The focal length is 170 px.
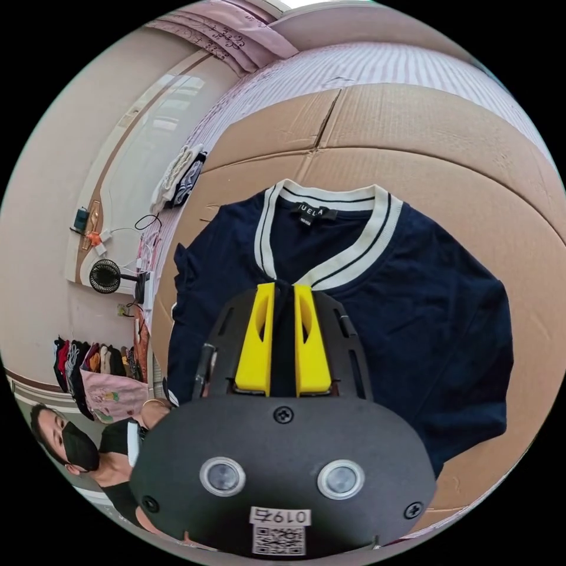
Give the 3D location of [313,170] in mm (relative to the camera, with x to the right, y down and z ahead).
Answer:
(57, -227, 272)

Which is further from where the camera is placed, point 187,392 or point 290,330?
point 187,392

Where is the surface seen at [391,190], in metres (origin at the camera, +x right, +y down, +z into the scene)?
(0.160, -0.146, 0.193)

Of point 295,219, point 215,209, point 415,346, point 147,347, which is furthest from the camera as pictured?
point 147,347

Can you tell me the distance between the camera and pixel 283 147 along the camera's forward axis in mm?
325

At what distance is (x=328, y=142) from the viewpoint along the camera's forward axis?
0.259 meters

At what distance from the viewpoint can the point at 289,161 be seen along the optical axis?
1.011 ft

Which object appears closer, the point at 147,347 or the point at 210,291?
the point at 210,291

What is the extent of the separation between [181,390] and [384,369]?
1.913ft

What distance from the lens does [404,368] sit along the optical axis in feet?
0.511

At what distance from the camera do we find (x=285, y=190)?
0.286 meters

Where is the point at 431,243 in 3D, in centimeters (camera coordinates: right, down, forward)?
(18.0, -5.4, 15.2)

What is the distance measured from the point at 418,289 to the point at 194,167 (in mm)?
947

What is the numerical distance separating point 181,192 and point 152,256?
461 mm

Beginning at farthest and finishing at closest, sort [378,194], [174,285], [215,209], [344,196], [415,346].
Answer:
[174,285]
[215,209]
[344,196]
[378,194]
[415,346]

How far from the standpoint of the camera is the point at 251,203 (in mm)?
344

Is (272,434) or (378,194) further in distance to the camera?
(378,194)

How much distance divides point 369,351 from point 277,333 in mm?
137

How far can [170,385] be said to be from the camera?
483mm

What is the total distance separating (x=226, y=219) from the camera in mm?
384

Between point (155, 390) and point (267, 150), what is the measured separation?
187.0 cm

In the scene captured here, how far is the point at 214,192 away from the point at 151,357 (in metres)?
1.245

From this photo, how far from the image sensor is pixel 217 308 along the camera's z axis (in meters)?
0.354
